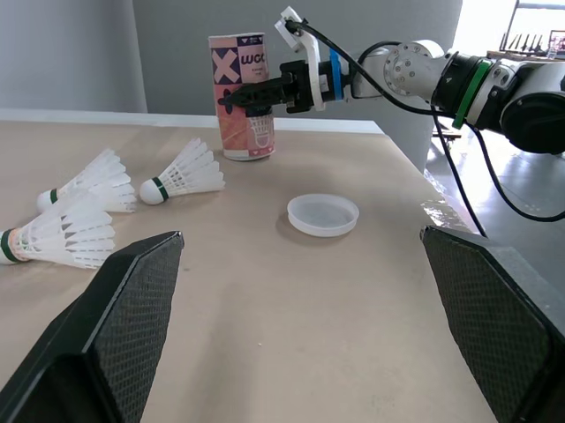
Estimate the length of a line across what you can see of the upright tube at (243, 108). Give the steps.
Physical size: about 15.2 cm
Opposite edges: (236, 34), (249, 160)
Size in the image = sqrt((249 - 236)^2 + (160 - 34)^2) = 127 px
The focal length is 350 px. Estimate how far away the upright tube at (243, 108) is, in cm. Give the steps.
Depth = focal length * physical size / size in the image = 350 * 15.2 / 127 = 41.9 cm
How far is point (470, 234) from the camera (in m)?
0.09
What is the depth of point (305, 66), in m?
0.40
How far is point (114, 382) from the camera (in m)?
0.06
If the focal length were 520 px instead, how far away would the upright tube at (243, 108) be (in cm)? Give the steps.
Depth = focal length * physical size / size in the image = 520 * 15.2 / 127 = 62.2 cm
